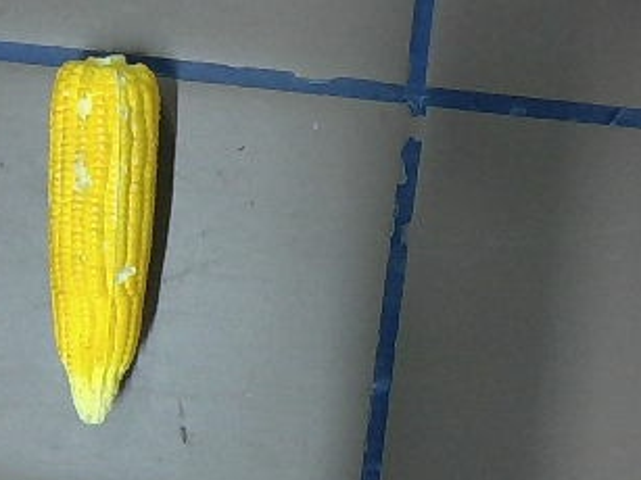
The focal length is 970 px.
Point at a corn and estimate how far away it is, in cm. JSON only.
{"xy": [107, 97], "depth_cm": 45.3}
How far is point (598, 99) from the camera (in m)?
0.493
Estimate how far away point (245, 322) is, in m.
0.512
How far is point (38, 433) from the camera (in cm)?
52.1
